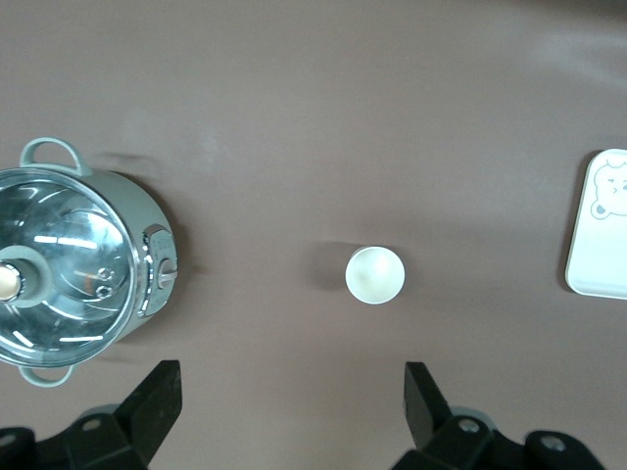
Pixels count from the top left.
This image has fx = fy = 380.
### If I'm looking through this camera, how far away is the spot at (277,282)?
585 millimeters

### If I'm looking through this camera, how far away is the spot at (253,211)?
572 millimeters

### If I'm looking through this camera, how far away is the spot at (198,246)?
578 millimeters

